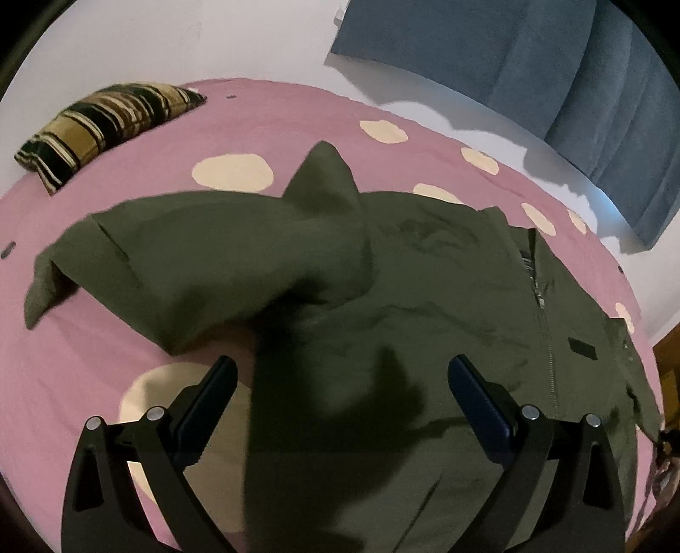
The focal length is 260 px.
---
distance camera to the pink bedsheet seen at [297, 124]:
39.6 cm
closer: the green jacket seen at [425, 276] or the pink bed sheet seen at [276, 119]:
the green jacket
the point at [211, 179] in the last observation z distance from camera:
25.7 cm
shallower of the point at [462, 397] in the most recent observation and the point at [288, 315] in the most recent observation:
the point at [462, 397] in the most recent observation
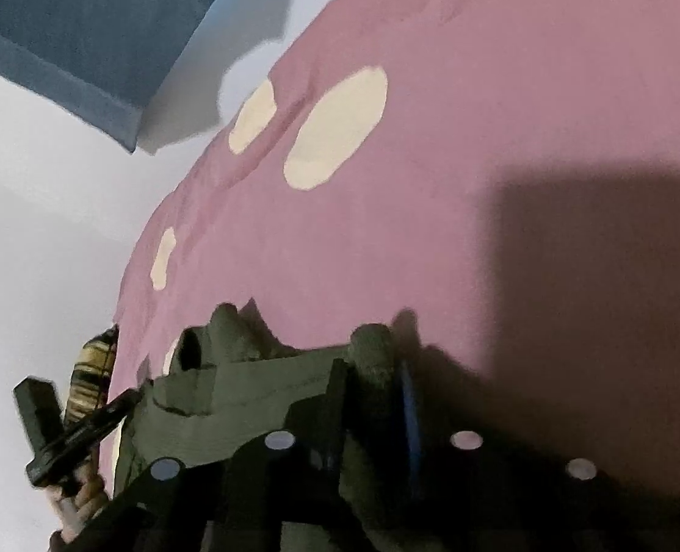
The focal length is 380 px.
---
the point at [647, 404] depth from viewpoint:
6.8 cm
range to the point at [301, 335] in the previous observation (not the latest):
16.3 cm
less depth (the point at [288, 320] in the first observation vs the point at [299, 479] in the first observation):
the point at [299, 479] in the first observation
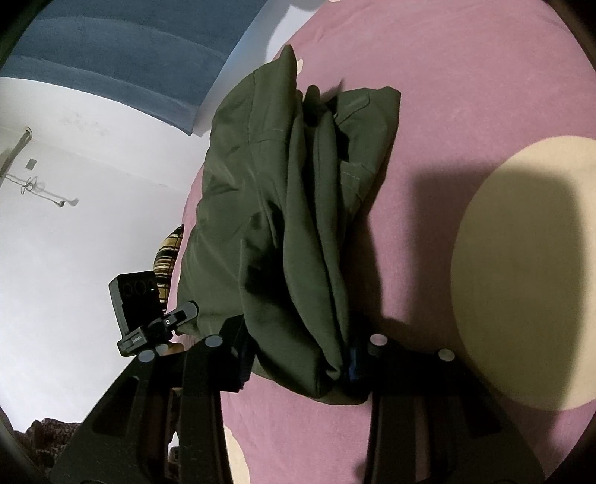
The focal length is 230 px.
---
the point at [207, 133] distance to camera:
96.2 cm
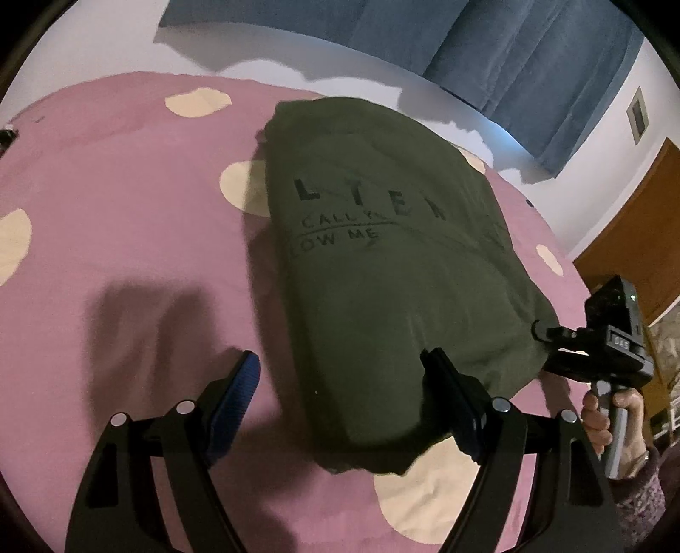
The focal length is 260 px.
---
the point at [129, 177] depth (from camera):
14.5 cm
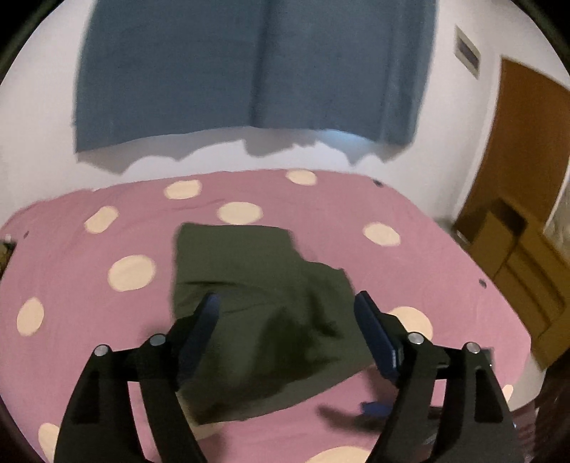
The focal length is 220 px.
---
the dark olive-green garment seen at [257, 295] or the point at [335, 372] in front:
the point at [335, 372]
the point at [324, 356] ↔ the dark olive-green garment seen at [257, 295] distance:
13.2 cm
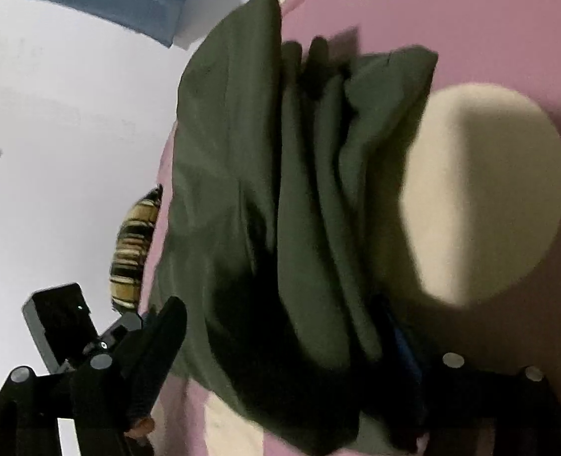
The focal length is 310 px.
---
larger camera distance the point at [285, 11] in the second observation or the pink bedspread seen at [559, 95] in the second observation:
the point at [285, 11] in the second observation
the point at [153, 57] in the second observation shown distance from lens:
48.8 cm
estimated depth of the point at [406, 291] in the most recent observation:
10.3 cm
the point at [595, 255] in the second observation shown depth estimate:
9.2 cm
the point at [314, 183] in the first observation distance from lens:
20.4 cm
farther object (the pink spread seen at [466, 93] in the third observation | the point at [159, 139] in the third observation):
the point at [159, 139] in the third observation
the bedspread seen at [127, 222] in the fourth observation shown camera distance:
12.8 cm
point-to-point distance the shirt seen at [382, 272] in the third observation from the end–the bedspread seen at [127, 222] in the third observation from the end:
16.8 cm
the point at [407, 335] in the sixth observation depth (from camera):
8.5 cm
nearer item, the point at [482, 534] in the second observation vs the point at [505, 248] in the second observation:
the point at [482, 534] in the second observation
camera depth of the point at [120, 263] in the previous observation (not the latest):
34.3 cm
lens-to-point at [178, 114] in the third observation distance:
75.4 cm
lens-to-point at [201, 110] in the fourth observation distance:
23.8 cm
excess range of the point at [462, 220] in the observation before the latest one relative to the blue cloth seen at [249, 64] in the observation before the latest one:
114.1 cm
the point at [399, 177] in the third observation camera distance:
11.8 cm
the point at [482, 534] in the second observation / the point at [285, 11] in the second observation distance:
68.3 cm
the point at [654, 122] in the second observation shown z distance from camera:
8.0 cm
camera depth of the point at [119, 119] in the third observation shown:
78.8 cm
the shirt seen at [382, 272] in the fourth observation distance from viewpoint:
11.6 cm
